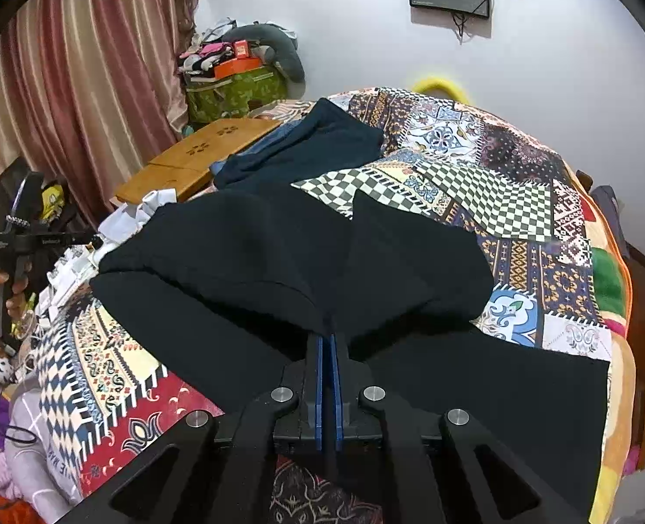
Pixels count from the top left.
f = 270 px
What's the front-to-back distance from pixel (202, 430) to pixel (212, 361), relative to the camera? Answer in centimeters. 8.1 cm
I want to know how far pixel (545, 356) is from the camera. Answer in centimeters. 17.7 cm
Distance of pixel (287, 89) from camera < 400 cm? yes
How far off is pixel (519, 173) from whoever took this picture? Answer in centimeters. 45.2 cm
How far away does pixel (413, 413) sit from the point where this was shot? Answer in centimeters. 6.7 cm
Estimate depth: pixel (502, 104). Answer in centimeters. 100.4 cm
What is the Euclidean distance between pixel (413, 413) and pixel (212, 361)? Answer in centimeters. 11.7 cm
